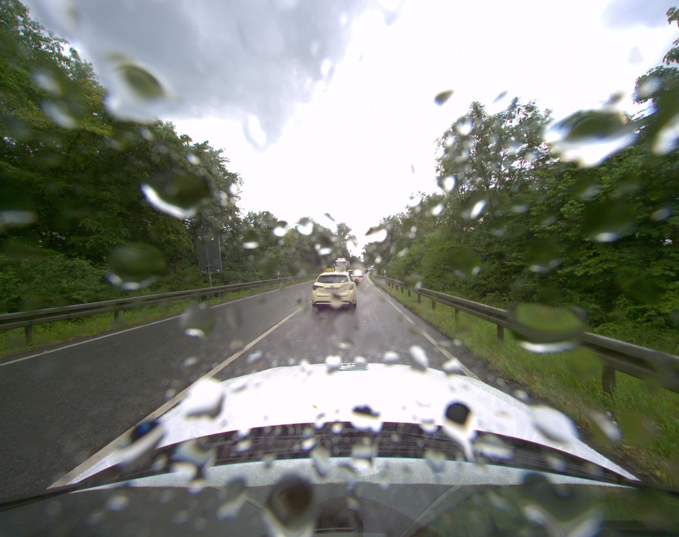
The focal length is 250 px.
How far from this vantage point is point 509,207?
10.9 metres

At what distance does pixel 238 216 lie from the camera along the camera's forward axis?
1963 centimetres

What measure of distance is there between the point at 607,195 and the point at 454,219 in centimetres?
1217

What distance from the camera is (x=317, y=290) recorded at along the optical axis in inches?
365

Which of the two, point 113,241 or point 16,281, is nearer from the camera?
point 16,281

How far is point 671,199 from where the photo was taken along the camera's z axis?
5.15 meters

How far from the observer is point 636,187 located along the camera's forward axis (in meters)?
5.65

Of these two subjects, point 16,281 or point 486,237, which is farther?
point 486,237

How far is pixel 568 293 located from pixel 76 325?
557 inches

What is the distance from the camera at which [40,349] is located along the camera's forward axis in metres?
5.20

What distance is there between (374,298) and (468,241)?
6.73m

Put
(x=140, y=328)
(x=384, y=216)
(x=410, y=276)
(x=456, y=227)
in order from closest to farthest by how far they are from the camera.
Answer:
1. (x=140, y=328)
2. (x=456, y=227)
3. (x=410, y=276)
4. (x=384, y=216)

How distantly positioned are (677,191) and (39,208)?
21355mm

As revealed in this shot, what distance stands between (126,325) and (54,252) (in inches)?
231

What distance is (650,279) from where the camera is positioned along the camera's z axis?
5.44 metres

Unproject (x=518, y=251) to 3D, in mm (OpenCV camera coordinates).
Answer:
(7207, -617, 10504)

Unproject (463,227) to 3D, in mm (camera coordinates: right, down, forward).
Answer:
(7581, -2490, 16197)

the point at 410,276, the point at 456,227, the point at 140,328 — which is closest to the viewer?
the point at 140,328

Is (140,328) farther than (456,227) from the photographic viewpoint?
No

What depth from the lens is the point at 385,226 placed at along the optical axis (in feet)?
168

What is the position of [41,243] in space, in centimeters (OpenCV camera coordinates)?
(-1224, -95, 1028)

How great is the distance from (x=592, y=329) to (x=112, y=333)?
11778mm

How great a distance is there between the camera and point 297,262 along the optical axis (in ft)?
153
